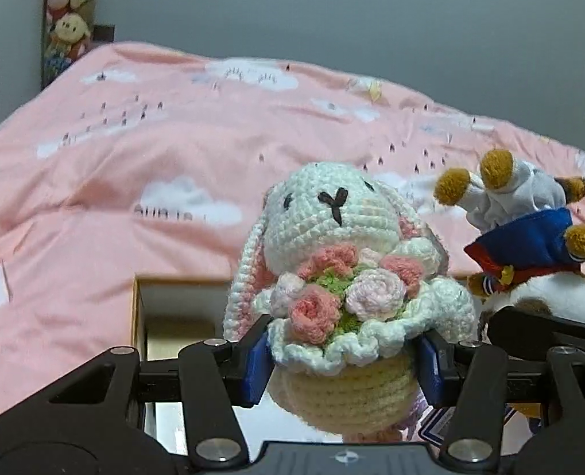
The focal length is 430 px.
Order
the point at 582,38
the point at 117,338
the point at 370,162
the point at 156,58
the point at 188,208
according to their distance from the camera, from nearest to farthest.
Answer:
the point at 117,338 < the point at 188,208 < the point at 370,162 < the point at 156,58 < the point at 582,38

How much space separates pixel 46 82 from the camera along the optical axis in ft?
6.100

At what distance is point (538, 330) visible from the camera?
0.137 m

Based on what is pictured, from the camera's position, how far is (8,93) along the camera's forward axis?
159.7 centimetres

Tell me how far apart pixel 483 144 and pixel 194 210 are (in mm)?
809

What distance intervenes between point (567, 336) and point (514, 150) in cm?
111.9

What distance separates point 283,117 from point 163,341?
0.523 metres

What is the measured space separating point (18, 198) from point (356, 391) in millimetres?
523

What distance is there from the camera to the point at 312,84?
1138 millimetres

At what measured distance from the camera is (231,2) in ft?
6.014

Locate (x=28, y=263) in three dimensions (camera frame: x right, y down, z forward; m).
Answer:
(-0.300, 0.031, 0.418)

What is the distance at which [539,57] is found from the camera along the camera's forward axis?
193.4cm

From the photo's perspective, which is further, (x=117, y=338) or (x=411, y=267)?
(x=117, y=338)

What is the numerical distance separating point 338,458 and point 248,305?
9.2cm

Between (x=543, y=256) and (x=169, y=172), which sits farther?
(x=169, y=172)

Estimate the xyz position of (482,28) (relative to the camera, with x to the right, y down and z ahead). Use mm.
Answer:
(958, -1087, 1871)

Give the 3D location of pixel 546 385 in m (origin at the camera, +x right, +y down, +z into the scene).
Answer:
(0.056, 0.034, 0.080)

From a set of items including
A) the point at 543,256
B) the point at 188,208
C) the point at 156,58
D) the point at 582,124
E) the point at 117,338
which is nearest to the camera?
the point at 543,256

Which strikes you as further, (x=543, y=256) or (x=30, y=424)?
(x=543, y=256)

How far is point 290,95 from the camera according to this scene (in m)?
1.001

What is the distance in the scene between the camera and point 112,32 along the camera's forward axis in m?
1.895

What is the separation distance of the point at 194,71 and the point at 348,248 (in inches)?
40.01

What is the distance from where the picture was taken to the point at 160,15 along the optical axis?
6.105 ft
